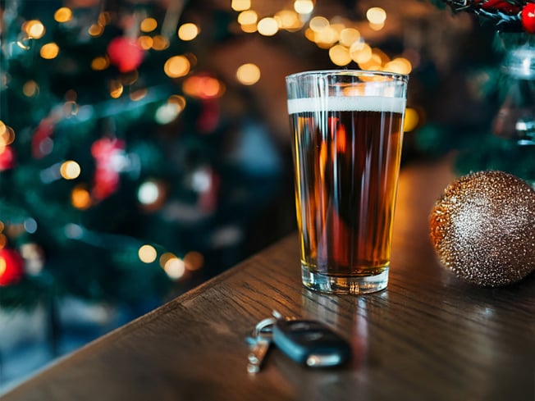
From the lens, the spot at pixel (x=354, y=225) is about 591 mm away.
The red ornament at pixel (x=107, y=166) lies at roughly 1539 mm from the camera.
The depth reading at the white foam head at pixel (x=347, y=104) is 572 mm.
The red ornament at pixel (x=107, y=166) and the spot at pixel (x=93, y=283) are 217 mm apart.
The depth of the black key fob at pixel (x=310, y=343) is 456 mm.
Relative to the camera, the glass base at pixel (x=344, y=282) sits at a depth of 584 mm.
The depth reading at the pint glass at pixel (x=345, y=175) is 586 mm.
